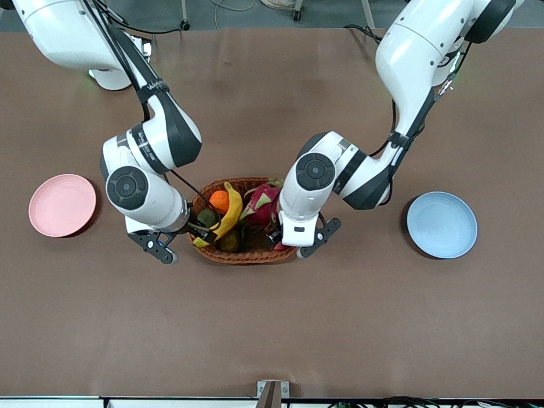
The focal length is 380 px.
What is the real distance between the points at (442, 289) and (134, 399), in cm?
85.9
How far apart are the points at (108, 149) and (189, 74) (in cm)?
74.4
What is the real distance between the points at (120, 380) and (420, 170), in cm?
103.1
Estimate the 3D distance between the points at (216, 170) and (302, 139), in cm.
28.9
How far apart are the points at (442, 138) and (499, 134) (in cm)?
18.3
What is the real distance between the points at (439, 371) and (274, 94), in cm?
93.7
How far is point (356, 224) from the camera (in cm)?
111.1
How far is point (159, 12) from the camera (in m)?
2.47
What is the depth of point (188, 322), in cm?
102.9
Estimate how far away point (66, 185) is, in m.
1.17
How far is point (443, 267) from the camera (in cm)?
106.5
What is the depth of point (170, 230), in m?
0.74
